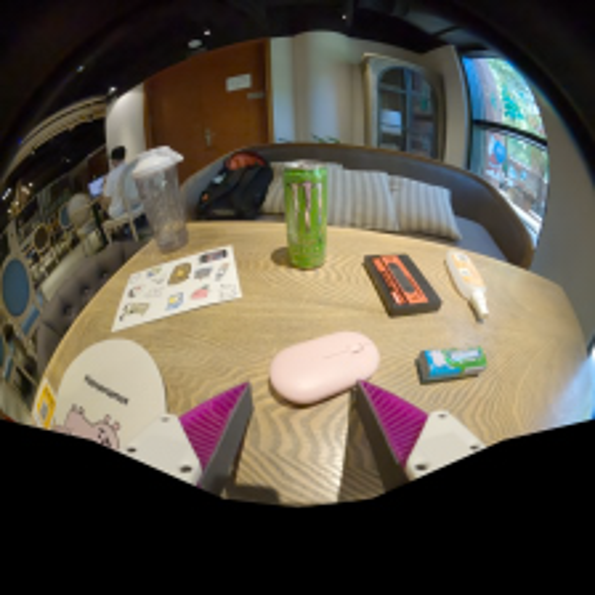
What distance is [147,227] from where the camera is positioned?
257.3 centimetres

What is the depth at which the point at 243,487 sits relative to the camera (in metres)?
0.132

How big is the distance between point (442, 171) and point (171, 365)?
1.468m

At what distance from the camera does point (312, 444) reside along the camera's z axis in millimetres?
163

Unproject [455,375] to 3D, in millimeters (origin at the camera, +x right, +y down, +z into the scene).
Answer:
(160, 80, 185)

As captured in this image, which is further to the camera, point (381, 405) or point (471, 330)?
point (471, 330)

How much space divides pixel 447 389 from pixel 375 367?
0.085 metres

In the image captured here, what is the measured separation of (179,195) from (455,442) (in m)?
0.495

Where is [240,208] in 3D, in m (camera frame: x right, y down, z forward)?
(-0.272, -0.418, 1.021)

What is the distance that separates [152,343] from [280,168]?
1.283 meters

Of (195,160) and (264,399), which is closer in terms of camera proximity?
(264,399)

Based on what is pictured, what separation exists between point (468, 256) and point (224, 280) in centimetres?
46.6

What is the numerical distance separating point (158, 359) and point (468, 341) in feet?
1.231

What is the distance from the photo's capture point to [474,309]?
0.264 m

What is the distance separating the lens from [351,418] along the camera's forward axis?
179mm

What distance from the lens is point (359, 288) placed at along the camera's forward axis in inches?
12.16

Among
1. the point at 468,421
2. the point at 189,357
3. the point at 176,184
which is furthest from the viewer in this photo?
the point at 176,184

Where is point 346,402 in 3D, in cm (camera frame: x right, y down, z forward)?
(4.4, 9.5, 19.1)

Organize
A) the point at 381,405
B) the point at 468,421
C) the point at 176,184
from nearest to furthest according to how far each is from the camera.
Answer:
the point at 381,405, the point at 468,421, the point at 176,184

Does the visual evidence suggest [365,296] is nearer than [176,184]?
Yes

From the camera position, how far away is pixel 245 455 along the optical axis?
0.155 meters

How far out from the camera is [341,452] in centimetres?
15.5

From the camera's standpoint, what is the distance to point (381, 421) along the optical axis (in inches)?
3.92
